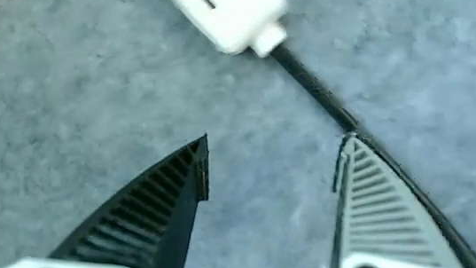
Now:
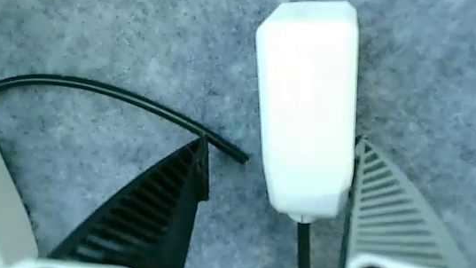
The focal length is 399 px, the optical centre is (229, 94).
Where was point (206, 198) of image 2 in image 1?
on the gripper
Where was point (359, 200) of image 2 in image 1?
on the gripper
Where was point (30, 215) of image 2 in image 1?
out of view
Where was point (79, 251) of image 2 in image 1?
on the gripper
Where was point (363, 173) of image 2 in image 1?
on the gripper
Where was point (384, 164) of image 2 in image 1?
on the gripper
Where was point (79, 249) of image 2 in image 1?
on the gripper
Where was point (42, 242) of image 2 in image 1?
out of view
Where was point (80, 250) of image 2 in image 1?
on the gripper
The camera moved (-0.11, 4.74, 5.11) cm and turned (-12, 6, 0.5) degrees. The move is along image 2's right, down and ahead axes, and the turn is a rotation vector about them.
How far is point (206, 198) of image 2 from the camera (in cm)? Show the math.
Match in image 1: it moves with the camera, so can't triangulate
Estimated depth ~ 12.0 cm
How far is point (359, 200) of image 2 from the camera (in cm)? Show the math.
Match in image 1: it moves with the camera, so can't triangulate
Estimated depth ~ 9.6 cm
